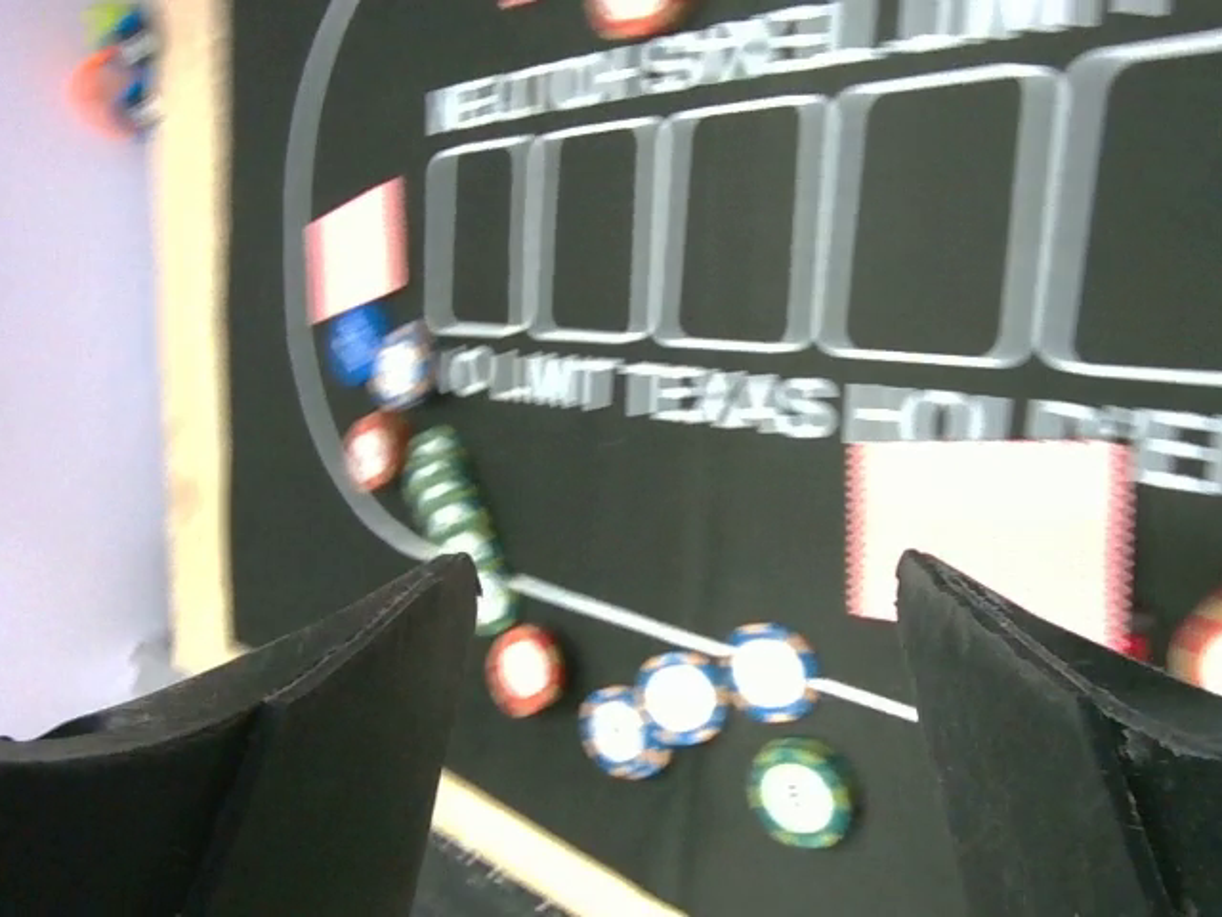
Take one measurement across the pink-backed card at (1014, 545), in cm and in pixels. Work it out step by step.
True size: about 9.4 cm
Edges: (846, 545), (1131, 545)
Apparent size = 1131 - 846 = 285 px
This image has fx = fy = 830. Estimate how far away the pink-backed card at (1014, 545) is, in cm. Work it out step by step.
Depth = focal length * true size / apparent size = 830 * 9.4 / 285 = 27.4 cm
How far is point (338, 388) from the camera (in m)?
0.514
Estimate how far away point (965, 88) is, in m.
0.267
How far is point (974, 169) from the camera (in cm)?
26.8
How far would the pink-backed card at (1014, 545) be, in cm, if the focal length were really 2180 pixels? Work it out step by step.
Depth = focal length * true size / apparent size = 2180 * 9.4 / 285 = 71.9 cm
